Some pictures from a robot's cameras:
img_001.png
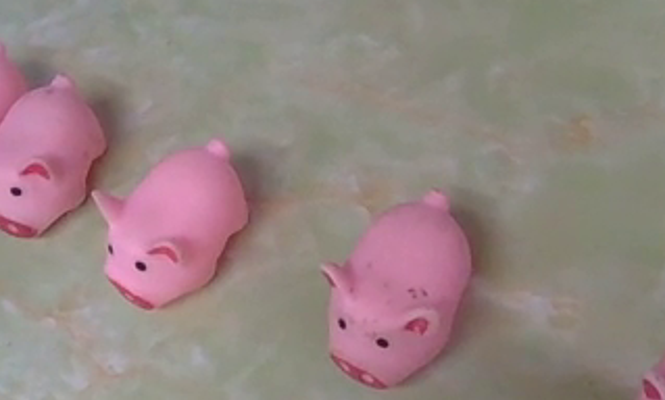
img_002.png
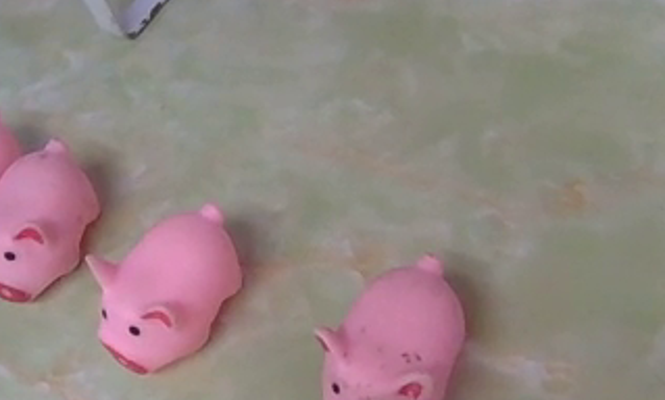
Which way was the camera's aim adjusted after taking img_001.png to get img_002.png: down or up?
Up
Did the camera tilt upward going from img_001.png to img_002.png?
Yes
